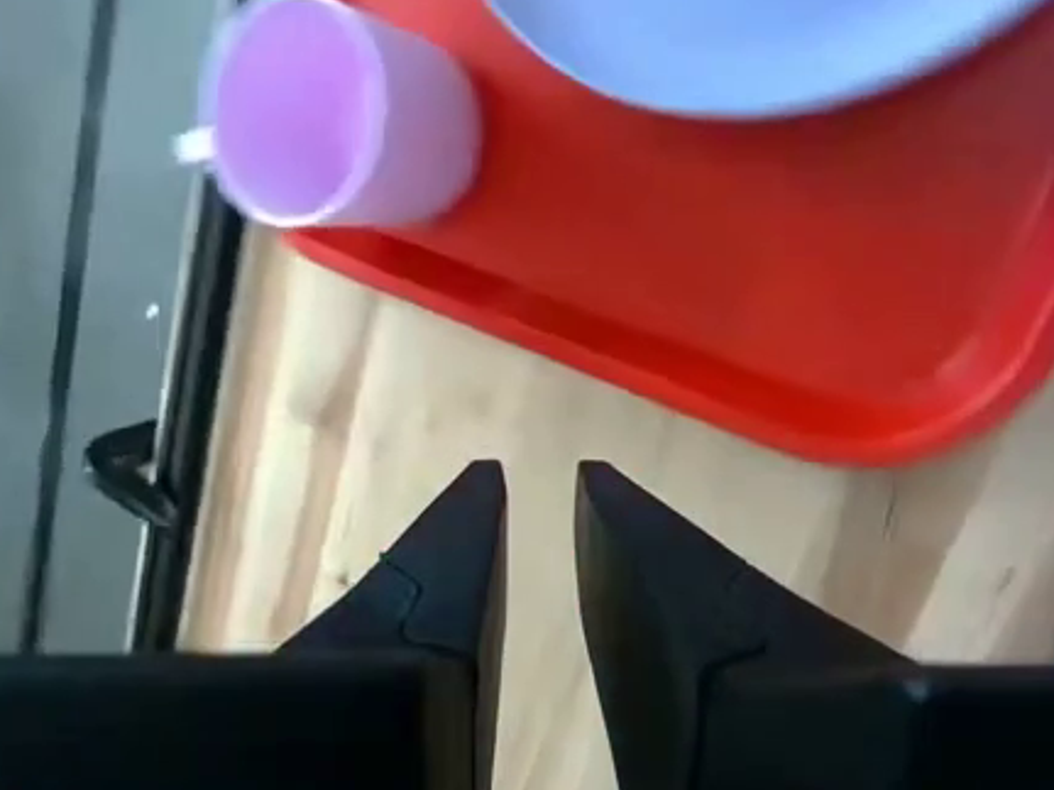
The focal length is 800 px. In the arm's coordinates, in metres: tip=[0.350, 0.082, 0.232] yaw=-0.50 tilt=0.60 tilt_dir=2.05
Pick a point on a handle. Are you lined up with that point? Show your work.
Handle: pixel (121, 448)
Spot straight below the gripper: (788, 403)
Error right in the picture: about -0.382 m
Error up in the picture: about -0.040 m
Picture right, in the arm's axes = (cos(yaw), sin(yaw)) = (cos(-0.50), sin(-0.50)) = (0.878, -0.479)
Picture up, in the arm's axes = (-sin(yaw), cos(yaw)) = (0.479, 0.878)
Move = error right * picture right + error up * picture up = -0.382 * (0.878, -0.479) + (-0.040) * (0.479, 0.878) = (-0.355, 0.148) m
Target = tip + move = (0.350, 0.082) + (-0.355, 0.148) = (-0.005, 0.230) m
Distance to move = sqrt((-0.355)^2 + 0.148^2) = 0.385 m
Lined up (within 0.02 m)? 0.385 >= 0.02, so no
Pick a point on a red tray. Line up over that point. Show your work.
Red tray: pixel (818, 272)
Spot straight below the gripper: (788, 403)
Error right in the picture: about 0.009 m
Error up in the picture: about 0.048 m
Picture right, in the arm's axes = (cos(yaw), sin(yaw)) = (cos(-0.50), sin(-0.50)) = (0.878, -0.479)
Picture up, in the arm's axes = (-sin(yaw), cos(yaw)) = (0.479, 0.878)
Move = error right * picture right + error up * picture up = 0.009 * (0.878, -0.479) + 0.048 * (0.479, 0.878) = (0.031, 0.038) m
Target = tip + move = (0.350, 0.082) + (0.031, 0.038) = (0.381, 0.120) m
Distance to move = sqrt(0.031^2 + 0.038^2) = 0.049 m
Already lined up (within 0.02 m)? 0.049 >= 0.02, so no
